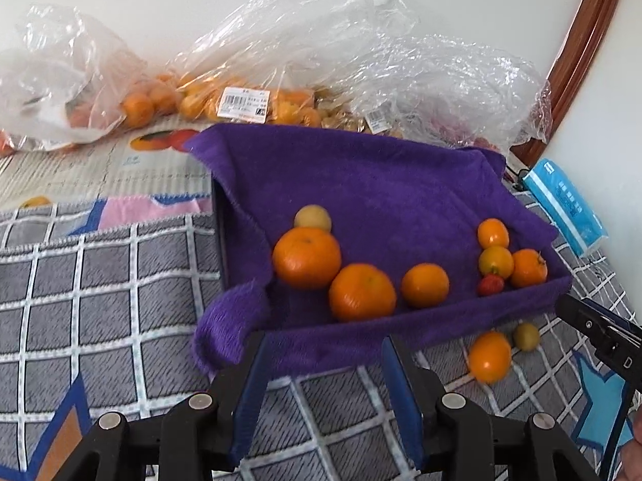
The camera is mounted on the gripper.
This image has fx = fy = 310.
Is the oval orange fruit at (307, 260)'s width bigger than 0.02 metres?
Yep.

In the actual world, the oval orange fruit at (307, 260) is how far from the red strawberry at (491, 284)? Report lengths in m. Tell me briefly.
Estimated: 0.153 metres.

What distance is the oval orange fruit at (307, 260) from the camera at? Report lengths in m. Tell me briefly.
That's 0.181 metres.

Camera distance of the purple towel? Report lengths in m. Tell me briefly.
Somewhere near 0.294 metres.

